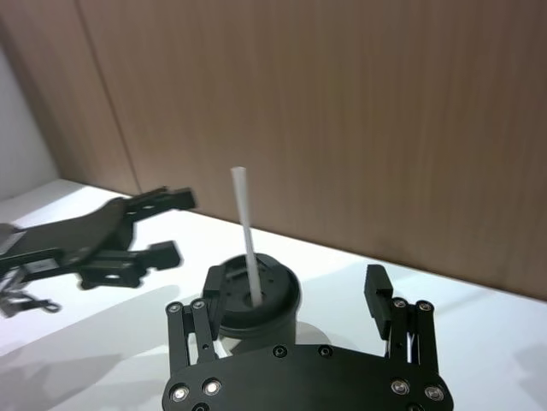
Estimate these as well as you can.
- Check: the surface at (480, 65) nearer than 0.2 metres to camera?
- no
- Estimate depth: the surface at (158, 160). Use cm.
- 59.9 centimetres
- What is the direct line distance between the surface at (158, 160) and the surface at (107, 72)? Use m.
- 0.163 metres
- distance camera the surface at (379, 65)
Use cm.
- 33.1 centimetres
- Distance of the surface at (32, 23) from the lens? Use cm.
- 57.3 centimetres
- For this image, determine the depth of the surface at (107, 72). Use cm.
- 54.8 centimetres
